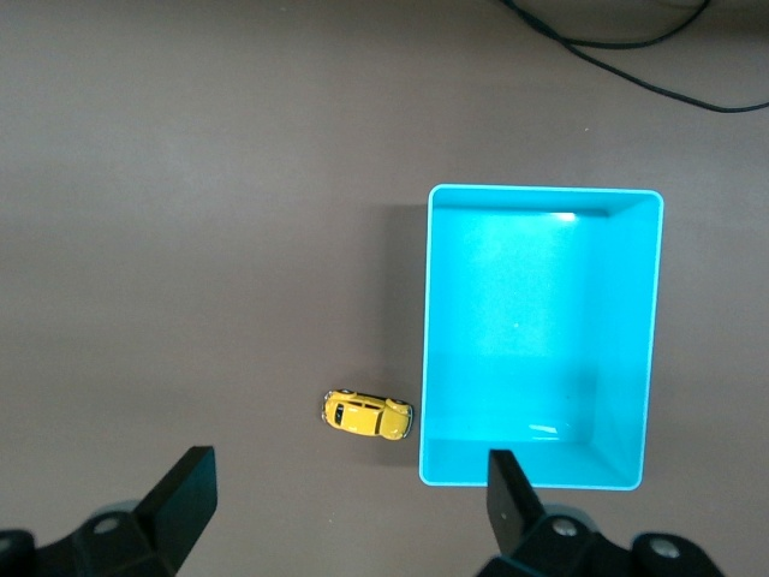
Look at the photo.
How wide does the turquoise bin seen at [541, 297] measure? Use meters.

0.250 meters

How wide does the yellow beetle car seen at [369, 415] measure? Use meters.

0.046 meters

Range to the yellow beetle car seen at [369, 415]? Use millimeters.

565 millimeters

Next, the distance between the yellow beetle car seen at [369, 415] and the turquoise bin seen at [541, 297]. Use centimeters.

25.8 centimeters

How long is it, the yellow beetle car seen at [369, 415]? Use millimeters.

114 millimeters

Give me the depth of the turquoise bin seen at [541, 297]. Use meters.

0.581 meters

